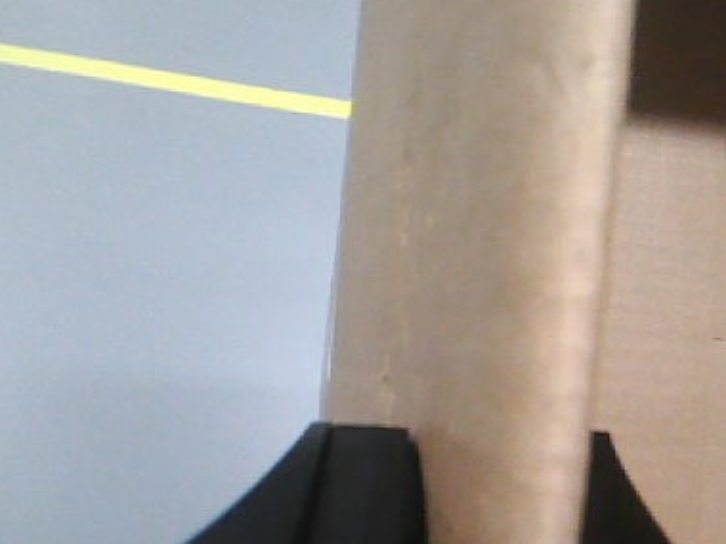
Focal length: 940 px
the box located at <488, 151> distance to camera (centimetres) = 9.5
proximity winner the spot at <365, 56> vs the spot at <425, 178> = spot at <425, 178>
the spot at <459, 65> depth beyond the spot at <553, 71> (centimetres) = 2.7
